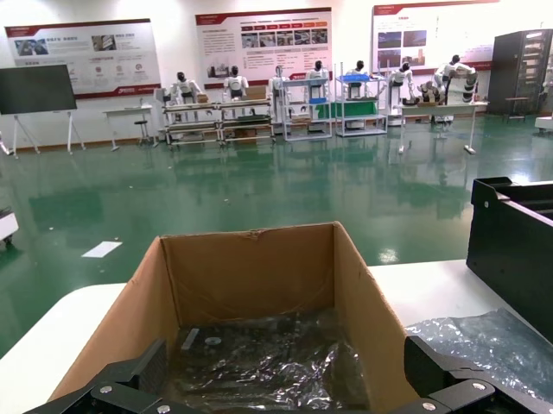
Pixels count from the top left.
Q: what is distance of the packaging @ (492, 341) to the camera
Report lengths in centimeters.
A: 43.3 cm
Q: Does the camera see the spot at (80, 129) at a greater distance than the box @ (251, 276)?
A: yep
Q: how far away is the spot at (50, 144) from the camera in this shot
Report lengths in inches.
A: 263.3 in
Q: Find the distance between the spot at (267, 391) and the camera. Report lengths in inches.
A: 13.7 in
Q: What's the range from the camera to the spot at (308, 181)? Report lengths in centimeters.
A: 400.5 cm
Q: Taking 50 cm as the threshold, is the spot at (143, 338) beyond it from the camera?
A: nope
